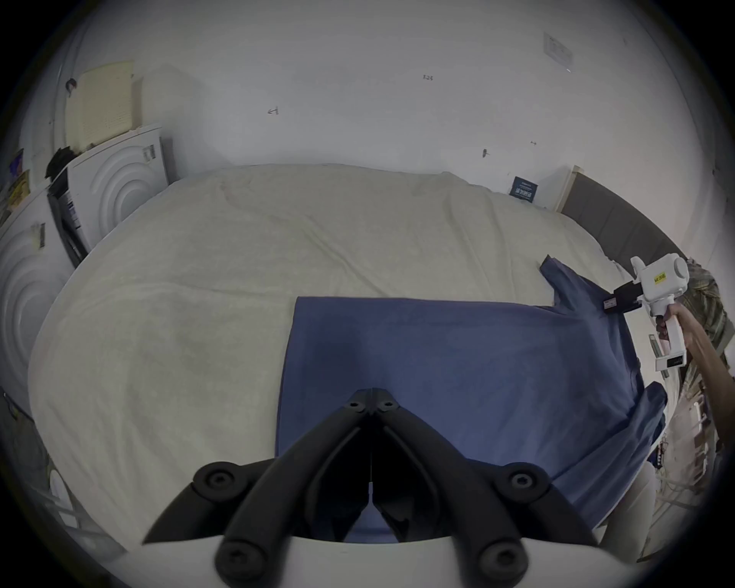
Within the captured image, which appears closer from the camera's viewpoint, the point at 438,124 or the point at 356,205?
the point at 356,205

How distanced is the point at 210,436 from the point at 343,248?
30.4cm

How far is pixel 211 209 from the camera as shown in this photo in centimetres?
41.1

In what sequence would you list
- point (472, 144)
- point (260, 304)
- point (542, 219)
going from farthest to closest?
point (472, 144)
point (542, 219)
point (260, 304)

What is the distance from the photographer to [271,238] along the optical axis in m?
0.338

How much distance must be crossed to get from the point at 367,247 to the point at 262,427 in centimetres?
28.7

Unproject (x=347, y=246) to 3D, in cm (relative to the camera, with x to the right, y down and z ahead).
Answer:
(-3.3, -7.7, 34.2)

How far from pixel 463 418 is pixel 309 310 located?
0.202 meters

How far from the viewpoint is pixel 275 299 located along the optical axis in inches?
9.94

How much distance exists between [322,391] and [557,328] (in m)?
0.363

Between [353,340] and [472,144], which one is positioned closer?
[353,340]

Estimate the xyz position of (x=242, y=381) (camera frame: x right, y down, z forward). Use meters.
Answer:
(-0.122, 0.085, 0.178)

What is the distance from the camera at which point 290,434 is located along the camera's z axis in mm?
154

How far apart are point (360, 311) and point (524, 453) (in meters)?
0.246

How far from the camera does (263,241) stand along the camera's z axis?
1.086 ft

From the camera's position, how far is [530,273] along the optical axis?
36.7 cm

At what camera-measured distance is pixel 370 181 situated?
634mm

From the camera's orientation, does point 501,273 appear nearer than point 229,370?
No

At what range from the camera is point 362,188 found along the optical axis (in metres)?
0.566

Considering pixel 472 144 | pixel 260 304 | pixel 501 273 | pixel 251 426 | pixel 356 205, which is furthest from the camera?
pixel 472 144

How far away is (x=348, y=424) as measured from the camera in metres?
0.076

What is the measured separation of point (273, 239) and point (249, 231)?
0.062 meters

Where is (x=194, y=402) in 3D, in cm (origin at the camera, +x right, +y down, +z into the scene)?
(-16.9, 10.6, 15.1)
